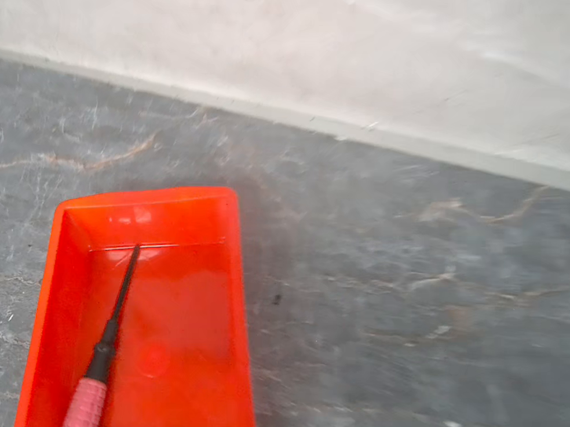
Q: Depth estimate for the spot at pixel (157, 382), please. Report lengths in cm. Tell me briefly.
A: Along the camera's viewing axis, the spot at pixel (157, 382) is 25.2 cm out.
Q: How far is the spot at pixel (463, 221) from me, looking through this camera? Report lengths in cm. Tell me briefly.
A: In this image, the depth of the spot at pixel (463, 221) is roughly 36.0 cm.
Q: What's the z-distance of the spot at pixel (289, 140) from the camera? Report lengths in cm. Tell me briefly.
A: The spot at pixel (289, 140) sits 39.1 cm from the camera.
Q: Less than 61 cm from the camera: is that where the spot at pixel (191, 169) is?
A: yes
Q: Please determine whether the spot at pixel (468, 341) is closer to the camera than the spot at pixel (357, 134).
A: yes
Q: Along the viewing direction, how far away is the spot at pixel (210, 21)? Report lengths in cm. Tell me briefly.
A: The spot at pixel (210, 21) sits 36.3 cm from the camera.
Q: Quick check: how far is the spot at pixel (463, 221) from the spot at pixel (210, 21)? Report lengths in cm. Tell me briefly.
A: distance from the spot at pixel (463, 221) to the spot at pixel (210, 21) is roughly 27.1 cm
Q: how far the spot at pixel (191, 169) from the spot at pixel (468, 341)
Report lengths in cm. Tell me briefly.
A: Going straight from the spot at pixel (191, 169) to the spot at pixel (468, 341) covers 24.9 cm.
